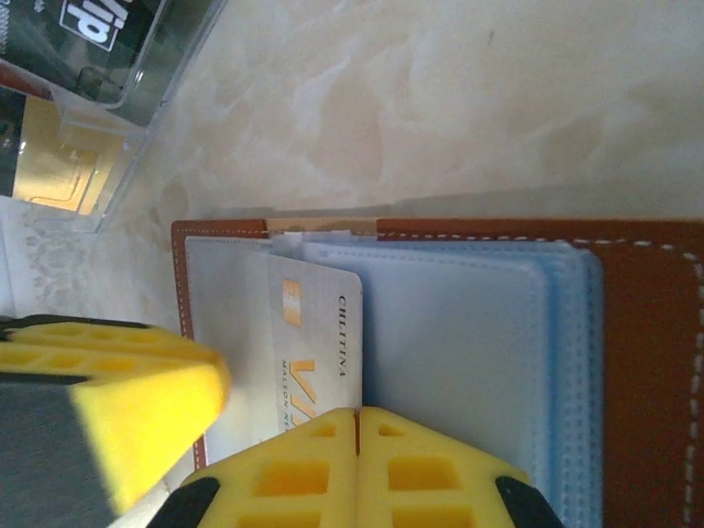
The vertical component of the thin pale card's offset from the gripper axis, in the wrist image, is 2.3 cm up.
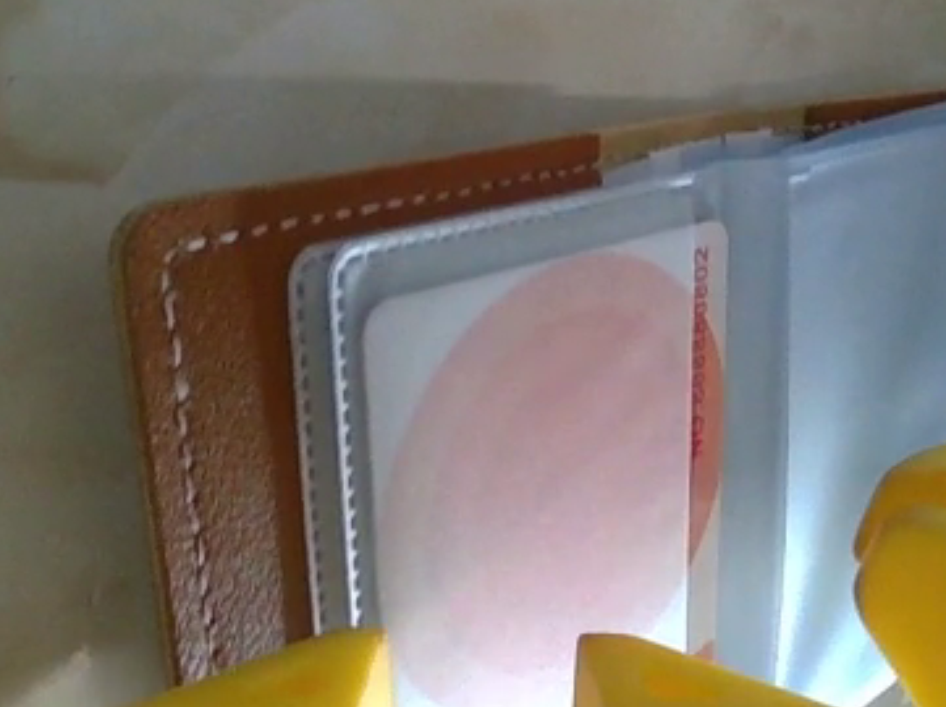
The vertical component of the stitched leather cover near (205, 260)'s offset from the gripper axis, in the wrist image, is 3.6 cm up.
